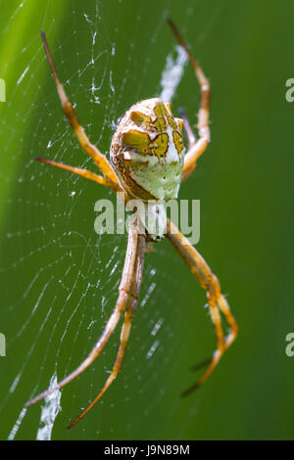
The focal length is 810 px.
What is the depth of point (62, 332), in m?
0.094
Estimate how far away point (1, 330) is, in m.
0.088
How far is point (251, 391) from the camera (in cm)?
13.3
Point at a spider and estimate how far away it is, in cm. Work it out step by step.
Position in the image: (149, 180)
Endpoints: (170, 22), (184, 394)
Span in pixels = sqrt((184 - 170)**2 + (394 - 22)**2) = 372 px
Actual span ~ 4.4 cm
Depth = focal length * actual span / span in pixels = 810 * 4.4 / 372 = 9.6 cm
